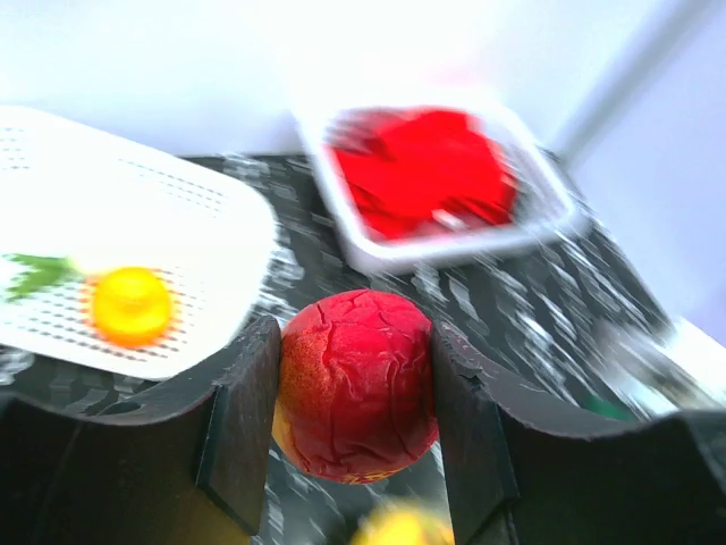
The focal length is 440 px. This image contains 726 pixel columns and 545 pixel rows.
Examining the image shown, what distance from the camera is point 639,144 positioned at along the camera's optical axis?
0.753 metres

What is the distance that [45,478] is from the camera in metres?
0.044

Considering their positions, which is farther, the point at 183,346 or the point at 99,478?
the point at 183,346

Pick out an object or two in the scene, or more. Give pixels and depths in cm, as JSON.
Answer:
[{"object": "red fruit", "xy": [357, 380], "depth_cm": 12.7}]

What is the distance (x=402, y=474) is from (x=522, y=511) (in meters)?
0.427

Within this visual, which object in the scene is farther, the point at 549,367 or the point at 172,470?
the point at 549,367

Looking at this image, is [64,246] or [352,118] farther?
[352,118]

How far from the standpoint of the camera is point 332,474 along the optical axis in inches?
5.26

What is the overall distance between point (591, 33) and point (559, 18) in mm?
82

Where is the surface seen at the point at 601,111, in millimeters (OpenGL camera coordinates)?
(433, 301, -800)

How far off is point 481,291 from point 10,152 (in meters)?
0.601

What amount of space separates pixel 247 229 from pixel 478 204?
30.5cm

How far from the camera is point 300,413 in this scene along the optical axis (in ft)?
0.427

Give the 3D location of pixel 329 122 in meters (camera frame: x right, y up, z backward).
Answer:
(-0.049, 0.215, -0.614)

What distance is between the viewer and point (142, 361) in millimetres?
428

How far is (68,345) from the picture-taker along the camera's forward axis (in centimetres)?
42.2

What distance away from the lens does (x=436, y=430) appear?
0.456 feet

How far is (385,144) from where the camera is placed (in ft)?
1.938
